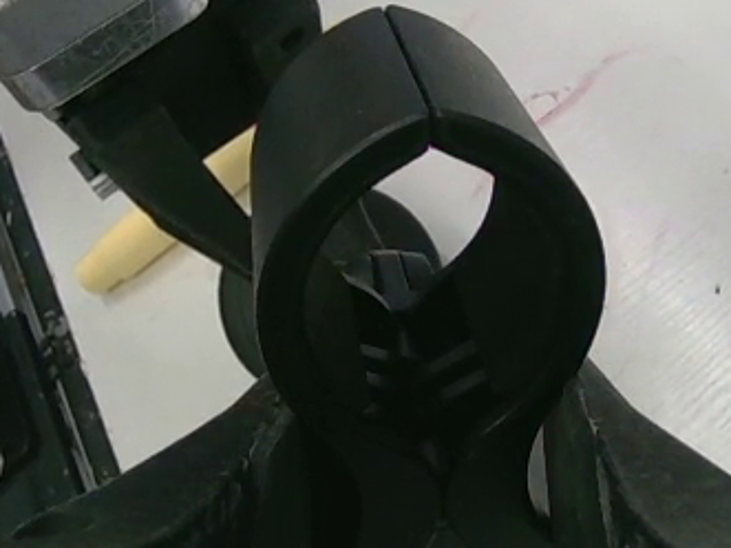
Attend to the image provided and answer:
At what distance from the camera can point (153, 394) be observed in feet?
1.71

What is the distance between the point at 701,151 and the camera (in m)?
0.41

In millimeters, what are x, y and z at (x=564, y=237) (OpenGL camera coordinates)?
(26, 5, -111)

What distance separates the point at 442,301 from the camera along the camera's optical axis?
0.14 meters

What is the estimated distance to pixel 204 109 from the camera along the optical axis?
0.24 metres

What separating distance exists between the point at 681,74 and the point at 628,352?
0.15 meters

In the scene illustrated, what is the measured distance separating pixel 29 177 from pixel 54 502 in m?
0.25

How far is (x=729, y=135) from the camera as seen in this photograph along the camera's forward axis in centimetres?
40.4

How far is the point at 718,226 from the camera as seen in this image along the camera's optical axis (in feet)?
1.28

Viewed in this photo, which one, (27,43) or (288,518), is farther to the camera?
(27,43)

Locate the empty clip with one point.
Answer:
(416, 217)

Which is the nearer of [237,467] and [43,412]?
[237,467]

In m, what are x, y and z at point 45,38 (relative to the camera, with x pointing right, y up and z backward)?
(-0.060, 0.044, -0.169)

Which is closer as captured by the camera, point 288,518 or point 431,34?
point 288,518

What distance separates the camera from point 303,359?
0.11m

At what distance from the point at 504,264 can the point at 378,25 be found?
0.130 feet

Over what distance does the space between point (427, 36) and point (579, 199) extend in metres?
0.03

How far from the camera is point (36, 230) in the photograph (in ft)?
2.08
